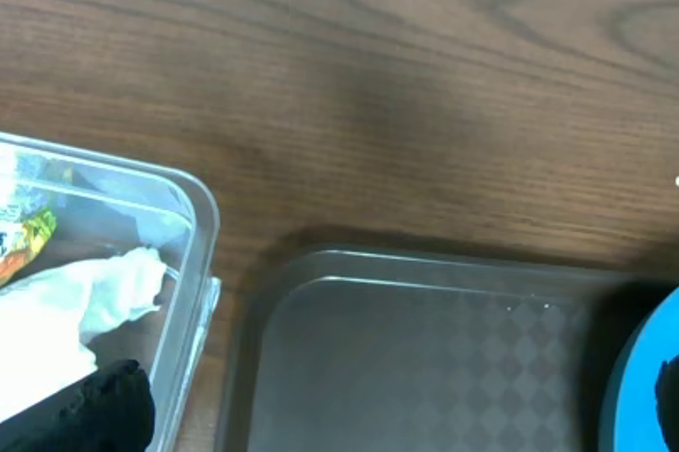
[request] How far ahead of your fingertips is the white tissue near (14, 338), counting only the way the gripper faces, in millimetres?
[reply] 107 mm
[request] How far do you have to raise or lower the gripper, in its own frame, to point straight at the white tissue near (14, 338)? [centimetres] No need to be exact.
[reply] 8 cm down
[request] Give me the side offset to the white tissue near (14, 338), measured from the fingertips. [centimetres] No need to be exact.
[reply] 16 cm left
